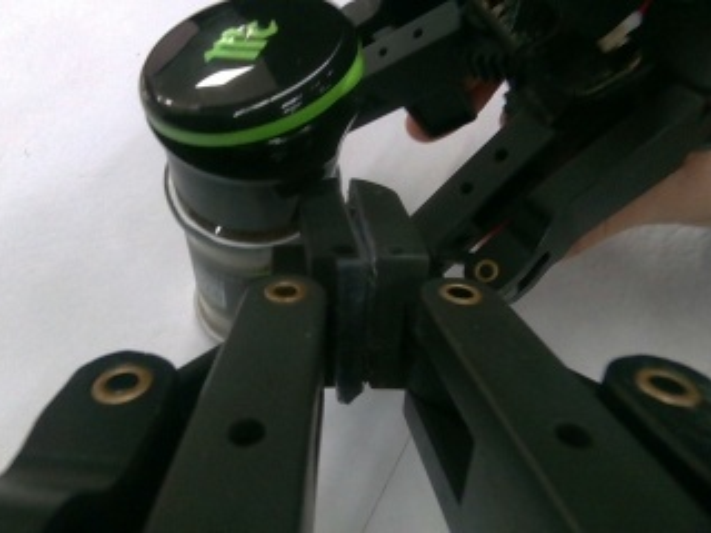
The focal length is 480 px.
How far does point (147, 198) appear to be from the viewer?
19.5 cm

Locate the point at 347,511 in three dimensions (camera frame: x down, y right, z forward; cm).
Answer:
(7.8, -0.3, 15.3)

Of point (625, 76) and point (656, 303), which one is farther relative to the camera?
point (656, 303)

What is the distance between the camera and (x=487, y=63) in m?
0.123

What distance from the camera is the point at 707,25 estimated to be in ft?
0.278

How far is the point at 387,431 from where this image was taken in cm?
16.7

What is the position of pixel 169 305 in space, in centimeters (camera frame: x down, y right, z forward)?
(1.5, -7.0, 17.5)

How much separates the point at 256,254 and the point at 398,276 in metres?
0.037

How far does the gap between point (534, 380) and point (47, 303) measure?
17.1cm

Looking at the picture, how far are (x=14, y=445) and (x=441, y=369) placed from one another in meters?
0.146

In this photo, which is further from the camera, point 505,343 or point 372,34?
point 372,34

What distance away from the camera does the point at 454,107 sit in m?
0.155

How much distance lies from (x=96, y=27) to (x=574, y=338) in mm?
269

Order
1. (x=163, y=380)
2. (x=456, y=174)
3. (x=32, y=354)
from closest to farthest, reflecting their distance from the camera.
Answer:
1. (x=163, y=380)
2. (x=456, y=174)
3. (x=32, y=354)

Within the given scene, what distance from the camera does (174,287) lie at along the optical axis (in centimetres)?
17.9

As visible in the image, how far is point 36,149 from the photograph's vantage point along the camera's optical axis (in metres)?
0.196

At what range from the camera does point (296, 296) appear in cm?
7.7
